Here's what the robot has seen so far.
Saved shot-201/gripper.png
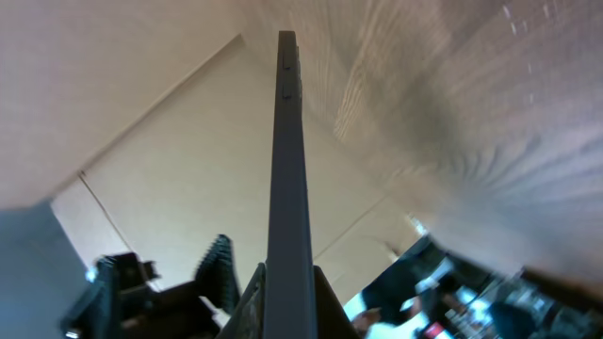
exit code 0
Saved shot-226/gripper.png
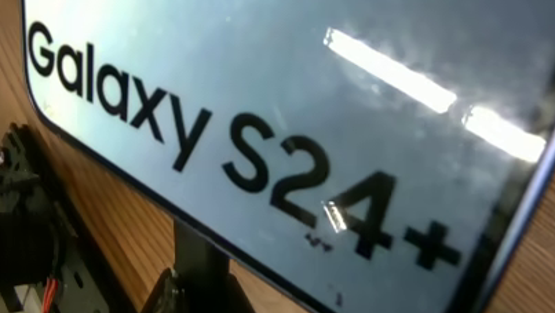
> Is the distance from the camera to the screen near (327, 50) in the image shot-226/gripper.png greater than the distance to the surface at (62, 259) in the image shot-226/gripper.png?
nope
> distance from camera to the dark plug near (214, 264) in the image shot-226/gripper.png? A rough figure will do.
9 cm
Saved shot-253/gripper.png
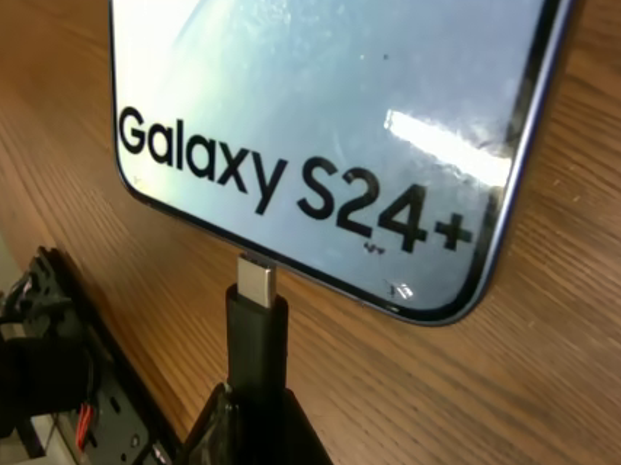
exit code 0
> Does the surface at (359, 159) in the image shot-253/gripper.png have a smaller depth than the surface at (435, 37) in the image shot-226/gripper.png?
nope
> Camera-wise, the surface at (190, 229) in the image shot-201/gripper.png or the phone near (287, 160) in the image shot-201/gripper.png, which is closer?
the phone near (287, 160) in the image shot-201/gripper.png
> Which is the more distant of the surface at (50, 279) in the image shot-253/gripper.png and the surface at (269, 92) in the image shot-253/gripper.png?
the surface at (50, 279) in the image shot-253/gripper.png
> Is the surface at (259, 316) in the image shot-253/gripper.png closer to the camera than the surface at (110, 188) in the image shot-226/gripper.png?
yep
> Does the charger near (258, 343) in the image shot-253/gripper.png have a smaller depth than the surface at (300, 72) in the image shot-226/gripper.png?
nope
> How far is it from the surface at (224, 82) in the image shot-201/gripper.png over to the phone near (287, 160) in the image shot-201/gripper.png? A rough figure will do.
88 cm
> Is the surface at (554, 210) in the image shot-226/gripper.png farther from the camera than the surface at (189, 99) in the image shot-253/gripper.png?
yep
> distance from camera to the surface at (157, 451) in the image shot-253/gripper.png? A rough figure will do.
35 cm
